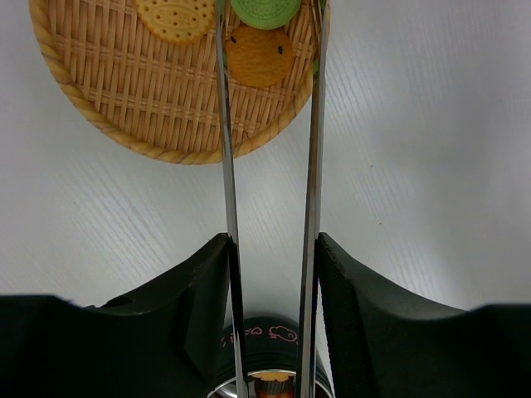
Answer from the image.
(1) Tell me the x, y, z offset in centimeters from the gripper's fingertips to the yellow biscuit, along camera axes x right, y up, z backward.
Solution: -5.8, 13.1, -4.7
